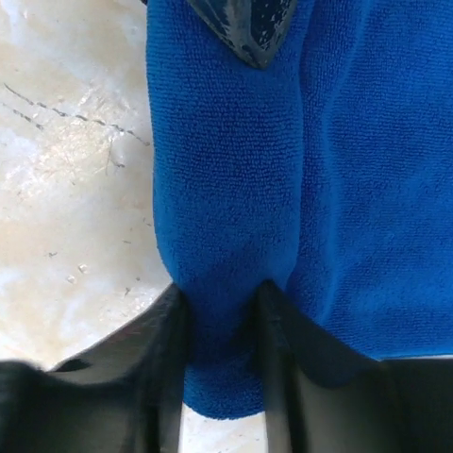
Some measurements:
- Give me the fingertip distance to the towel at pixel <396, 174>. Use a full sentence.
- From the fingertips, the distance to the towel comes to 2.9 inches.
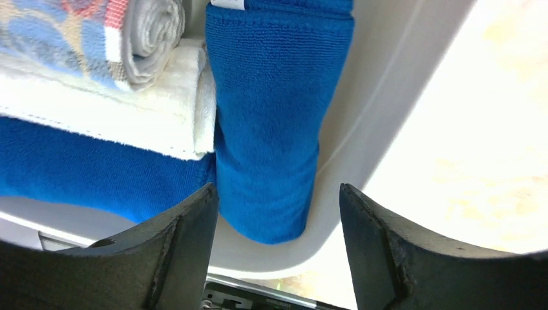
- Give me the fingertip distance to the towel at pixel <103, 40>. Use a full sentence.
- From the fingertips, the distance to the towel at pixel <103, 40> comes to 4.2 inches.
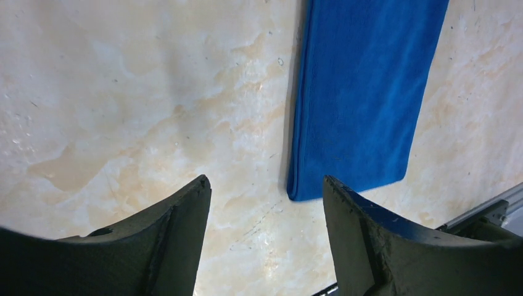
- Give me the fingertip distance to the towel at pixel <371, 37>. Use a full sentence.
- From the fingertips, the distance to the towel comes to 6.8 inches.
